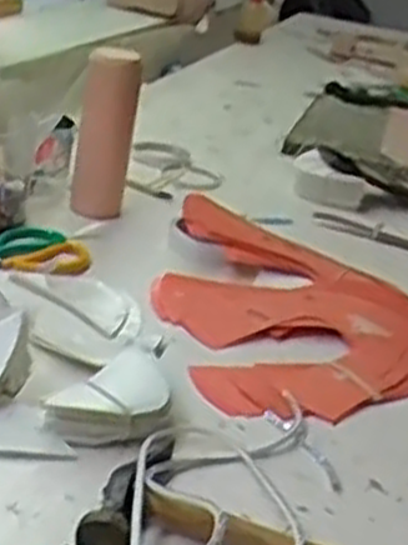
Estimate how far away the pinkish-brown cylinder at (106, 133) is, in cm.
110.2
